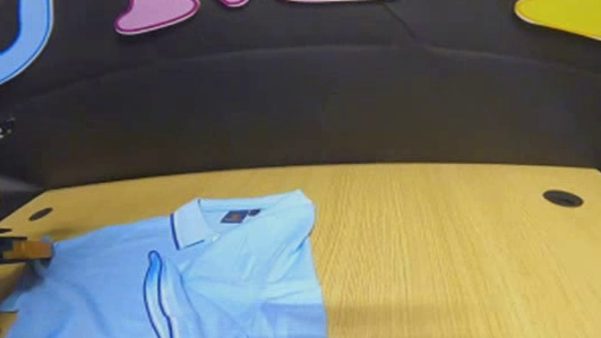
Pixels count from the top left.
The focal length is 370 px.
[INFO] measured depth of the spot at 54,190: 68 centimetres
[INFO] measured depth of the spot at 520,143: 49 centimetres
[INFO] measured depth of the spot at 283,279: 31 centimetres
[INFO] measured depth of the spot at 116,328: 27 centimetres
[INFO] measured depth of the spot at 532,274: 27 centimetres
[INFO] measured depth of the spot at 278,161: 58 centimetres
[INFO] the spot at 288,197 depth (from camera): 45 centimetres
[INFO] Distance (the spot at 520,143, the spot at 532,274): 30 centimetres
